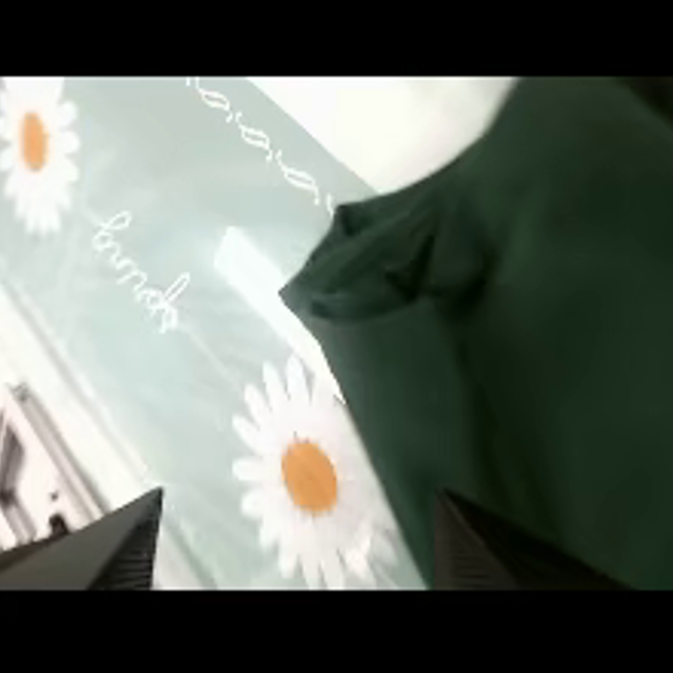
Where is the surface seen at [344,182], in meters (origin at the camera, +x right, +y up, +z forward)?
(0.003, 0.067, 0.307)

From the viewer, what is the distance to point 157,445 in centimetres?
45.1

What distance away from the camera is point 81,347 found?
0.506 metres

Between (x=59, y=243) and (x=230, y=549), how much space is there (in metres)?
0.256

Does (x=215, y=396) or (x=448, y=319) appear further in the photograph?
(x=215, y=396)

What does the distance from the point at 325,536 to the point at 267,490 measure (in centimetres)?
4.6

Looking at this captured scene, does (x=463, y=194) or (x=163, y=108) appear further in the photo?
(x=163, y=108)

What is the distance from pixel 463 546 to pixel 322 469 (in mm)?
178

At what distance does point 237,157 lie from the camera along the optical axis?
13.92 inches

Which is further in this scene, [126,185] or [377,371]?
[126,185]

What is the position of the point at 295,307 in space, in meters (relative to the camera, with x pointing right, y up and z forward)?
(-0.020, 0.014, 0.337)

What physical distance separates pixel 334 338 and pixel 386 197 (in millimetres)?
64

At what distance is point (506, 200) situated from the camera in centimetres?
25.4

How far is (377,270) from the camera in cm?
29.4

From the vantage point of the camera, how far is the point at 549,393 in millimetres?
252

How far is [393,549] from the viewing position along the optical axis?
319 mm

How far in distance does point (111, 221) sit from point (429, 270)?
25.2 cm

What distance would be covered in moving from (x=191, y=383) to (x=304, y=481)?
0.101m

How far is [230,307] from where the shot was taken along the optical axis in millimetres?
375

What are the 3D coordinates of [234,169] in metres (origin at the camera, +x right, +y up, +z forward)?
(-0.052, 0.084, 0.356)

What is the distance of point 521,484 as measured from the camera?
26.6cm
